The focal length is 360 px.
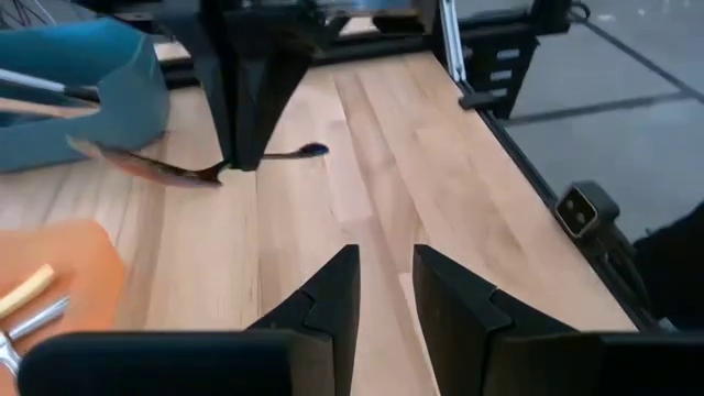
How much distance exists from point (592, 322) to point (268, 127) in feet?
1.105

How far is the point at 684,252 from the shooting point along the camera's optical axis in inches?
25.75

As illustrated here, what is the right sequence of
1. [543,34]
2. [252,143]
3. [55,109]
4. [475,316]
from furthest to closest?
[543,34] → [55,109] → [252,143] → [475,316]

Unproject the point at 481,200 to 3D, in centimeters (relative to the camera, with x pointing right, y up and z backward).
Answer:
(15.2, 0.1, -42.8)

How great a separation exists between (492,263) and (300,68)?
0.931 feet

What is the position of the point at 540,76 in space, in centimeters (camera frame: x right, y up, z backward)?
(113.5, 76.3, -215.8)

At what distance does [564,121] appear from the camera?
1863 mm

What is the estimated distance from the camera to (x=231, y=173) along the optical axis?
18.63 inches

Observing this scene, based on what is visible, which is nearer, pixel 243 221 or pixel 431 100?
pixel 243 221

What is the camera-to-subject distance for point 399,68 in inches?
24.88

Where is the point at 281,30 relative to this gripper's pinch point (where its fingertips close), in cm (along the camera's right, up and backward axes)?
(-4.3, 9.5, -4.8)

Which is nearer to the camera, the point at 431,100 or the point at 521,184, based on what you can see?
the point at 521,184

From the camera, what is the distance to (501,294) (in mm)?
73

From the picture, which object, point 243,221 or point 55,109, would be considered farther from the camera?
point 55,109

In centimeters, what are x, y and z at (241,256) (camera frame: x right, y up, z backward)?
(-12.4, -6.1, -38.8)

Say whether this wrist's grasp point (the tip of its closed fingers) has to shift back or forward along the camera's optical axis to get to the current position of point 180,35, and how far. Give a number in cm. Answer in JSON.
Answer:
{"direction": "forward", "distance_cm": 5.9}

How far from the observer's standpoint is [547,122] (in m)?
1.861

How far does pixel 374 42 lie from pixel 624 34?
107.79 inches

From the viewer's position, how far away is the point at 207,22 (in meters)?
0.166

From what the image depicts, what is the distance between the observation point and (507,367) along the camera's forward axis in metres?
0.054

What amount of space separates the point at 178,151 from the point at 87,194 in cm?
12.5

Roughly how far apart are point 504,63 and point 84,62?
2.435 feet

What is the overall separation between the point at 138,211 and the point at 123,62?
282mm

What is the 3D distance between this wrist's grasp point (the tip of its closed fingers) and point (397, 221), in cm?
30.5

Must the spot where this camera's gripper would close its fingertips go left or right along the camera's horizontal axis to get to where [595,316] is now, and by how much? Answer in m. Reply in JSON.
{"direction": "right", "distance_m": 0.216}

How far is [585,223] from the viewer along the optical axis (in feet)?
1.189

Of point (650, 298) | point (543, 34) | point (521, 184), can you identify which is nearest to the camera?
point (650, 298)
